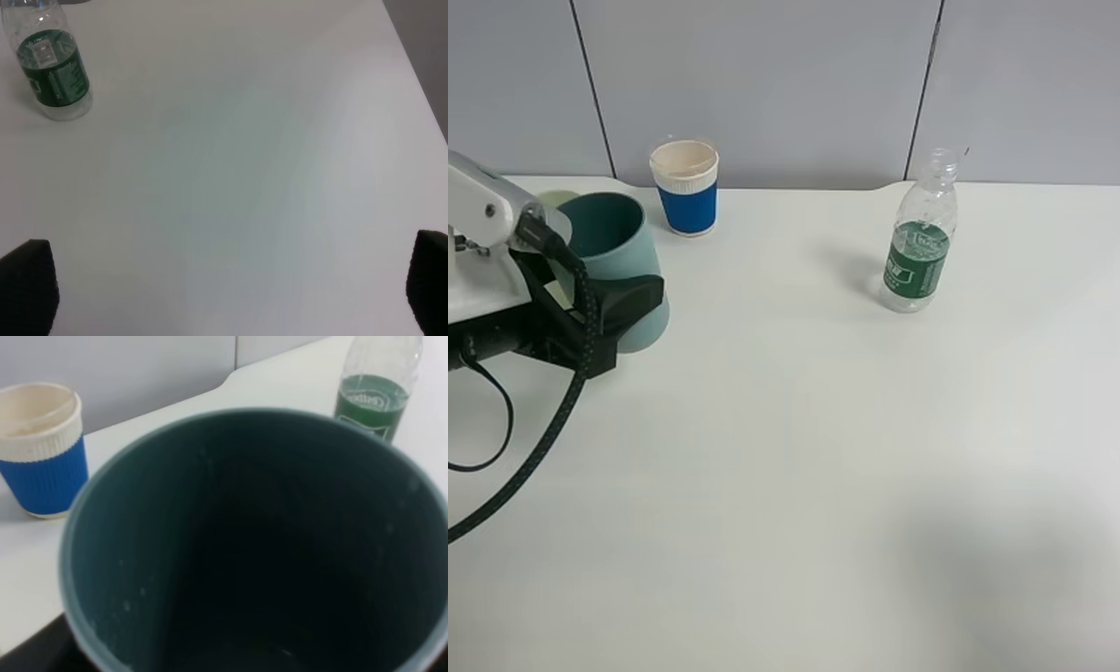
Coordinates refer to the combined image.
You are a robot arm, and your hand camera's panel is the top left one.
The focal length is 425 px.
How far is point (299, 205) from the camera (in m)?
0.404
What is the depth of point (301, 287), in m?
0.353
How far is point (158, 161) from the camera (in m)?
0.425
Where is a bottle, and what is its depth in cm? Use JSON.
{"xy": [52, 70], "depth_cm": 38.2}
